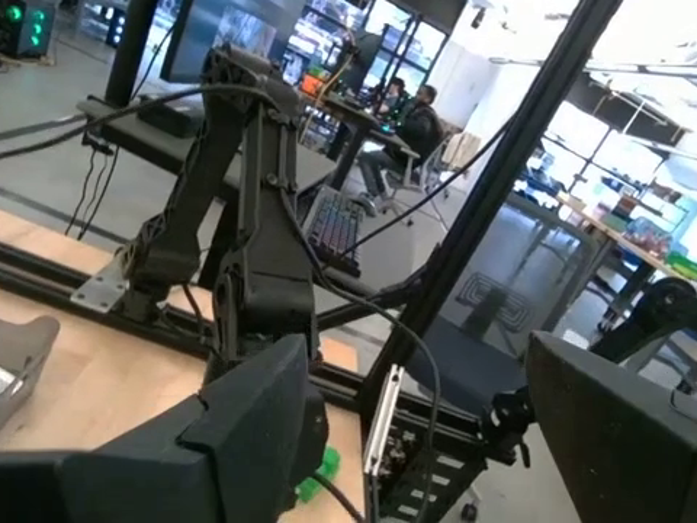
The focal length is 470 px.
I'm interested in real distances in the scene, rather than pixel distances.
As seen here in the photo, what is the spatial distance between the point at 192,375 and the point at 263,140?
37.7 cm

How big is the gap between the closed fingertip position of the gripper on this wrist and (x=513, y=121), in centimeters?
52.9

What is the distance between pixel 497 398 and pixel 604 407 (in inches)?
30.39

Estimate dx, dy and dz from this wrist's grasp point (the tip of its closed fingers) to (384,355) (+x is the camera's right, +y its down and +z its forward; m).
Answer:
(0.038, 0.119, 0.586)

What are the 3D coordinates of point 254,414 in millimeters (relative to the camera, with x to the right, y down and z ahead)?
(-14, 24, 73)

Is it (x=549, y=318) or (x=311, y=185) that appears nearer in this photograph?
(x=311, y=185)

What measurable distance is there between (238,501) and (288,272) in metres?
0.319

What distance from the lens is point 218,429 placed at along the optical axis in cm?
6.4

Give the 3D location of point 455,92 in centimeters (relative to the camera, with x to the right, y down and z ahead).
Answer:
(109.5, -172.7, 476.4)

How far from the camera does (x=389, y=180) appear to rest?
3665mm

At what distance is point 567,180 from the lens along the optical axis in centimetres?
473.6

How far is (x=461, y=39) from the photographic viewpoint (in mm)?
4704

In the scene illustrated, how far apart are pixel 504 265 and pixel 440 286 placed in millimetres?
1376

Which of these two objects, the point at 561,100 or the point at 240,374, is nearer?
the point at 240,374

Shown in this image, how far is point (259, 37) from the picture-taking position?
1209 millimetres

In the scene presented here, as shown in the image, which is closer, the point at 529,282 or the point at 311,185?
the point at 311,185

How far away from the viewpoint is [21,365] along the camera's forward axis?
0.523 m

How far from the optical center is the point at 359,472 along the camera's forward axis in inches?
24.63

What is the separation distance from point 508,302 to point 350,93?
6.913 ft

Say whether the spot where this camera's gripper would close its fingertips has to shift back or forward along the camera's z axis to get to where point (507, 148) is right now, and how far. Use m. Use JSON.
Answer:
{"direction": "forward", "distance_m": 0.461}

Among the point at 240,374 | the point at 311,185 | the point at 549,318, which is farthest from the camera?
the point at 549,318

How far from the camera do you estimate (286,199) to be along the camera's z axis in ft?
1.341

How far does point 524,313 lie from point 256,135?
5.629 ft

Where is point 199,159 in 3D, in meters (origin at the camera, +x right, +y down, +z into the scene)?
(-0.170, -0.117, 0.547)

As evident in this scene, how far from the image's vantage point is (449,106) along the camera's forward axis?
4.793 m

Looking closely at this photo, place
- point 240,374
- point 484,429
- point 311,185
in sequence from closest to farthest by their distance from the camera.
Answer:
1. point 240,374
2. point 484,429
3. point 311,185

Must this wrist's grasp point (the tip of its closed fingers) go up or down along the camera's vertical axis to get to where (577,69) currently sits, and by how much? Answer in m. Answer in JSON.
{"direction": "up", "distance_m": 0.242}
